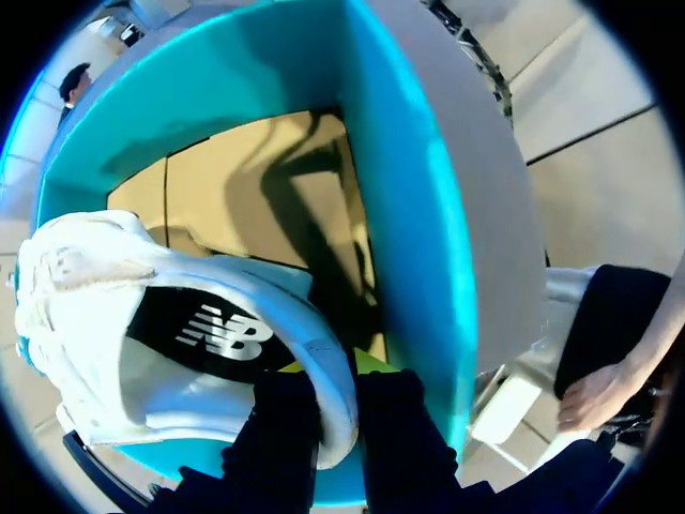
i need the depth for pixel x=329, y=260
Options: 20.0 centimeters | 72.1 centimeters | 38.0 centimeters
20.0 centimeters
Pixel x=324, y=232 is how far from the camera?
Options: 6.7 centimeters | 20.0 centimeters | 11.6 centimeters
20.0 centimeters
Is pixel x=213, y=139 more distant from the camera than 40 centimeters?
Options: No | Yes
No
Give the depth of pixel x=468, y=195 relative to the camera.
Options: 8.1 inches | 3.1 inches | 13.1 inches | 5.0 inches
8.1 inches
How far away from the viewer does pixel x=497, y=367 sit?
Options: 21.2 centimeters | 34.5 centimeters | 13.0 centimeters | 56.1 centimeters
21.2 centimeters
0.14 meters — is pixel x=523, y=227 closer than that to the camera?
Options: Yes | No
No
